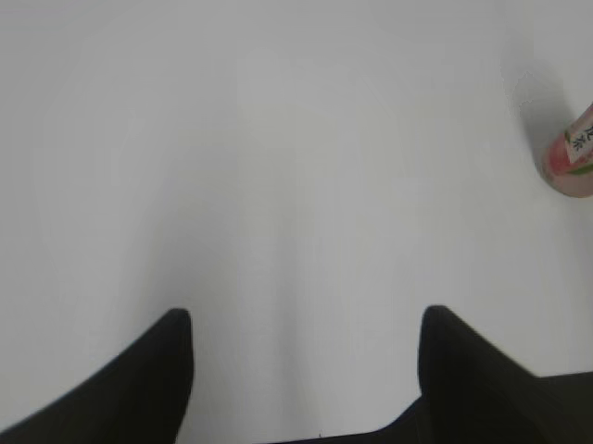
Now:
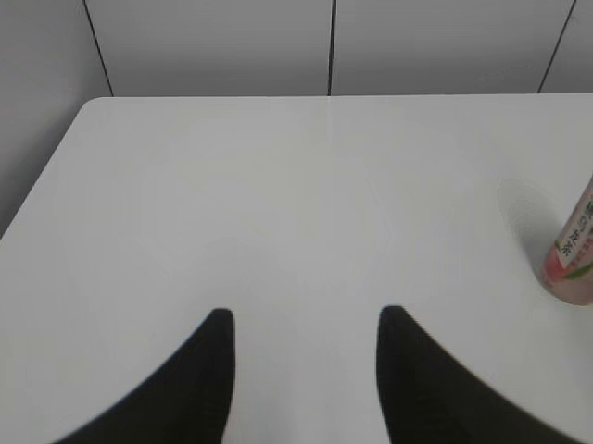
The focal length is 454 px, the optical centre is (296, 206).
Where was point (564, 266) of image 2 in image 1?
[572, 161]
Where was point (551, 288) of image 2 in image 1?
[552, 181]
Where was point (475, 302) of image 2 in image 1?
[473, 200]
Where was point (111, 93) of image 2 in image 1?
out of view
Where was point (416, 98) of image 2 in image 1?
out of view
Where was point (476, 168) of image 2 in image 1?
[481, 35]
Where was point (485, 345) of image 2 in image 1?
[480, 248]
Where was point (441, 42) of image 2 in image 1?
out of view
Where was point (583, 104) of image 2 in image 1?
out of view
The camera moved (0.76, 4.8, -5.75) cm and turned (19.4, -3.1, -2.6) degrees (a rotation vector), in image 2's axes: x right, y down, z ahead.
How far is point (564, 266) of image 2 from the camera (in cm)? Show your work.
In image 1: (572, 161)
Lens distortion: small
Without the rotation = (572, 161) rotated by (-19.4, 3.1, 2.6) degrees = (614, 332)
Shift in y = 332 − 266 = 66 px
Pixels from centre = 332 − 206 = 126 px
Depth = (focal length × move down − pixels from centre × move ahead) ÷ shift = (454 × 4.8 − 126 × (-5.75)) ÷ 66 = (2179.2 − (-724.5)) ÷ 66 = 2903.7 ÷ 66 = 44.0 cm
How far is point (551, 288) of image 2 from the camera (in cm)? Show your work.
In image 1: (552, 181)
Lens distortion: small
Without the rotation = (552, 181) rotated by (-19.4, 3.1, 2.6) degrees = (596, 354)
Shift in y = 354 − 288 = 66 px
Pixels from centre = 354 − 206 = 148 px
Depth = (focal length × move down − pixels from centre × move ahead) ÷ shift = (454 × 4.8 − 148 × (-5.75)) ÷ 66 = (2179.2 − (-851)) ÷ 66 = 3030.2 ÷ 66 = 45.9 cm
